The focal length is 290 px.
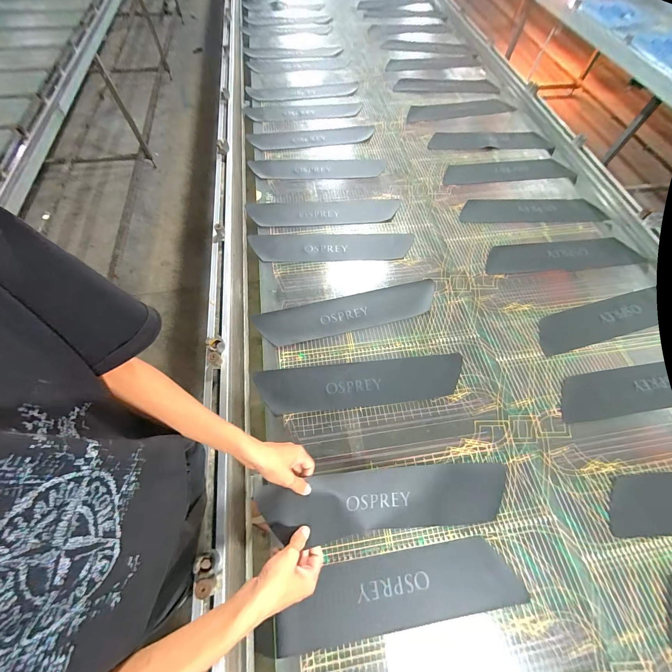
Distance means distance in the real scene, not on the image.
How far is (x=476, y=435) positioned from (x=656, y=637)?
39.5cm

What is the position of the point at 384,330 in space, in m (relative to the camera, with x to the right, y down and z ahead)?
(0.122, -0.013, 0.730)

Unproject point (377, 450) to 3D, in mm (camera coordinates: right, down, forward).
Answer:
(87, 238, 602)

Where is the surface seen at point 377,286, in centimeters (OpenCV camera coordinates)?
(11.4, -13.8, 80.0)

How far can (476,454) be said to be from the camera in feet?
1.986

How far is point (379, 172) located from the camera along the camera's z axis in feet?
3.376

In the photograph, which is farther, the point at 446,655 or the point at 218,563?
the point at 446,655

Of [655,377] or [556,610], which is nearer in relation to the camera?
[556,610]

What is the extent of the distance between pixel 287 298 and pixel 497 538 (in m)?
0.681

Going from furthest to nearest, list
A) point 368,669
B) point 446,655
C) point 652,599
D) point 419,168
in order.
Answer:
1. point 419,168
2. point 446,655
3. point 652,599
4. point 368,669

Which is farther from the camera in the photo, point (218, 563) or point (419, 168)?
point (419, 168)

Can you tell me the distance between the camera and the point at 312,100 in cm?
126.1

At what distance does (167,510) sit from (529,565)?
0.613m

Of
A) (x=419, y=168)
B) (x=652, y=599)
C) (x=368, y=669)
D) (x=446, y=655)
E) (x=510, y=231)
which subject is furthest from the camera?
(x=419, y=168)

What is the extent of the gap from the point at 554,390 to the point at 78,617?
861mm

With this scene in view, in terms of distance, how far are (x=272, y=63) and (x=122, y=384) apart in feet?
5.497

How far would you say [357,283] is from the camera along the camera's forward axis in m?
0.795

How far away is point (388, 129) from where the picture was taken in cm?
120.5

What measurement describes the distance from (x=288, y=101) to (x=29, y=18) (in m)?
1.651

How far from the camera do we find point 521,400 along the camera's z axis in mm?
664

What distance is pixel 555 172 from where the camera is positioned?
1.121m

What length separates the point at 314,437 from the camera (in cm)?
60.9

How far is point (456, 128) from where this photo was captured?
1.280 meters
